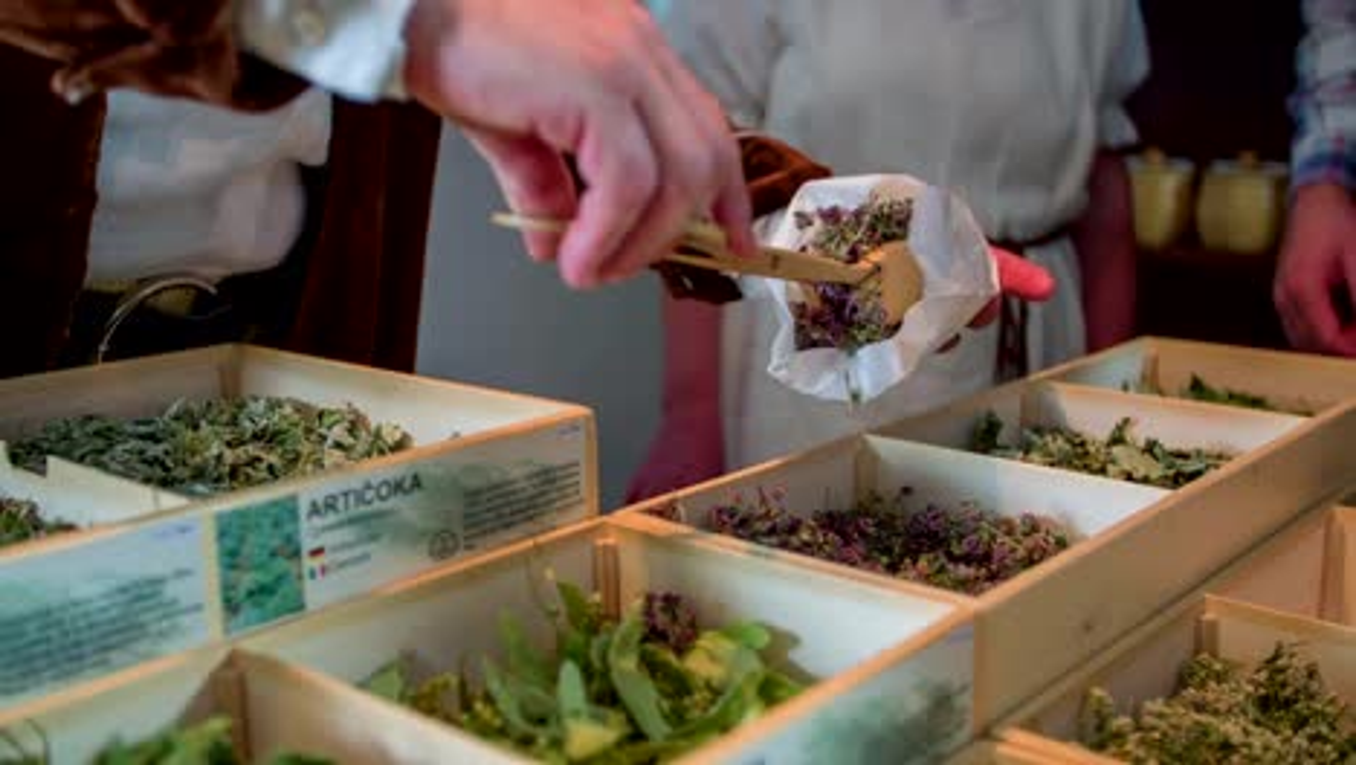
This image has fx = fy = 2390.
Between the dried herb pile at pixel (905, 540) and the spot at (1157, 563), the distance is 0.4 feet.
The estimated depth of the dried herb pile at pixel (905, 540) from the camera is 4.0 feet.
Depth-wise, the spot at (282, 218) exceeds the spot at (957, 650) by 1.0 feet.
The spot at (957, 650) lies at a distance from the spot at (983, 511) of about 0.8 feet.
The z-distance from the camera to the spot at (1157, 563) is 3.8 feet.
From the lens, the spot at (983, 511) is about 4.1 feet away.
